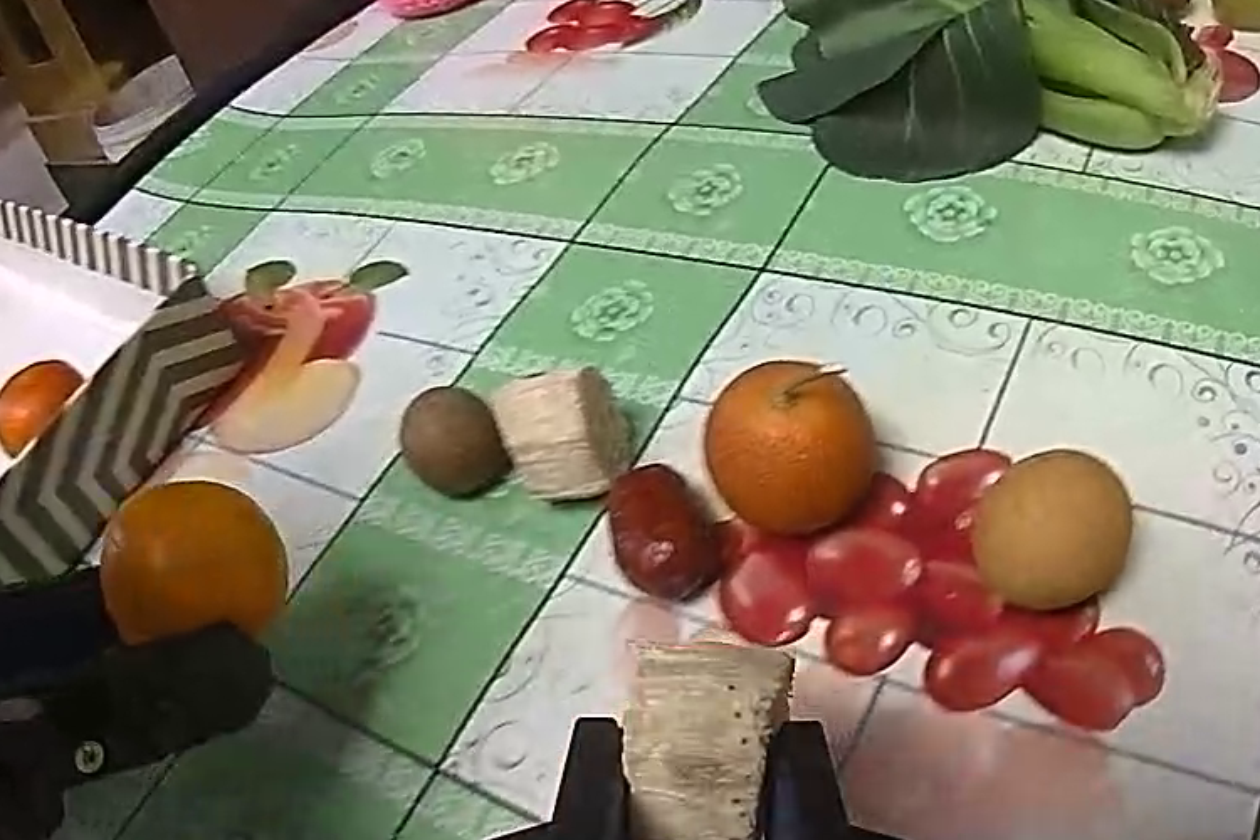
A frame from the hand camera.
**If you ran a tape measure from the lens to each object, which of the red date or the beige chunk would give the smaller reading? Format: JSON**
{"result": "the beige chunk"}

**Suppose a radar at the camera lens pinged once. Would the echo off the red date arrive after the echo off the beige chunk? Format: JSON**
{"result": "yes"}

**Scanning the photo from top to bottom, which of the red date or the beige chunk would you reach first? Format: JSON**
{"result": "the red date"}

